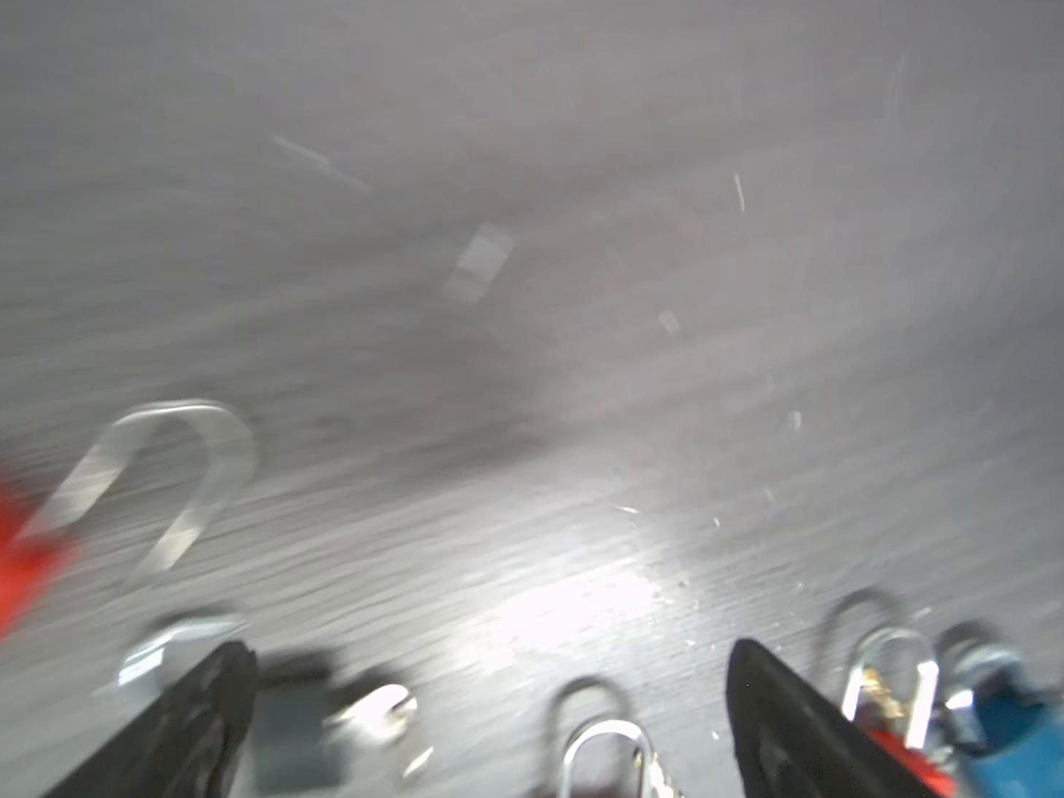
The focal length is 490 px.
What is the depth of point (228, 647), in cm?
8.9
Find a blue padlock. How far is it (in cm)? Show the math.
Position in the image: (1023, 756)
Edges: (961, 765), (1049, 702)
Span in pixels = sqrt((1049 - 961)^2 + (765 - 702)^2) = 108 px
True span: about 3.6 cm
Distance = focal length * true span / span in pixels = 490 * 3.6 / 108 = 16.3 cm
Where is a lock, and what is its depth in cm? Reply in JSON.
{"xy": [864, 678], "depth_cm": 17.2}
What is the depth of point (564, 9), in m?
0.142
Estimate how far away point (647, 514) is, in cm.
15.9
